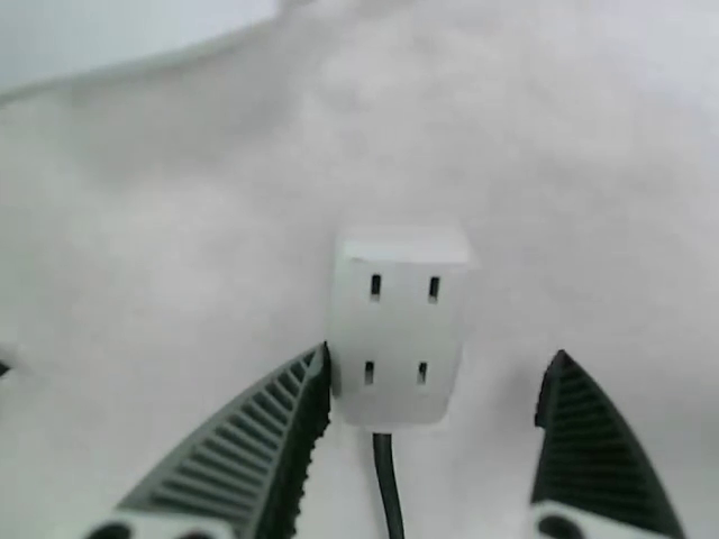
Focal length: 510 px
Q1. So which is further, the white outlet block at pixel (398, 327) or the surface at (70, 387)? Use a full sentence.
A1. When the white outlet block at pixel (398, 327) and the surface at (70, 387) are compared by camera distance, the farther is the surface at (70, 387).

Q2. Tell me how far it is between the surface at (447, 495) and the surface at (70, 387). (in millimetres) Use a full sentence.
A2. Measured in 3D, the distance from the surface at (447, 495) to the surface at (70, 387) is 115 mm.

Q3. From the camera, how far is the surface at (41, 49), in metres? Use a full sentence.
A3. The distance from the camera to the surface at (41, 49) is 0.105 m.

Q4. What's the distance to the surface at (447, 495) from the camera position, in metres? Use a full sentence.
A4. The distance from the camera to the surface at (447, 495) is 0.157 m.

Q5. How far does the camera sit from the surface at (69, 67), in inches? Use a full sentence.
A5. The surface at (69, 67) appears at a camera distance of 4.2 in.

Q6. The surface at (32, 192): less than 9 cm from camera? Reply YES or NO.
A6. NO

